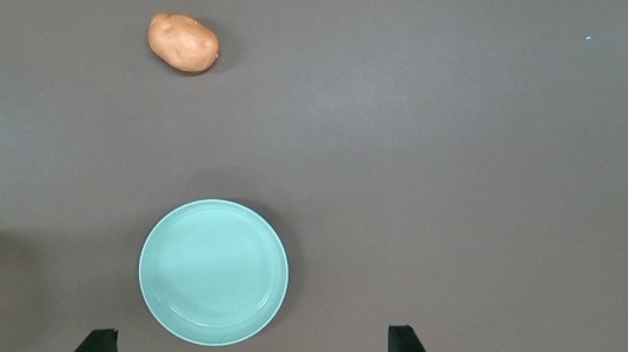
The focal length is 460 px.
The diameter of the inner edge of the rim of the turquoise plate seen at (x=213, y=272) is 18.6 centimetres.
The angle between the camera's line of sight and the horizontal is 85 degrees.
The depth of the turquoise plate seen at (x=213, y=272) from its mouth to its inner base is 1.7 centimetres.
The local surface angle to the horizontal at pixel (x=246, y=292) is 2 degrees.
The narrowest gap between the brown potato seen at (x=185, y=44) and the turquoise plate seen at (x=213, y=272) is 16.8 centimetres.
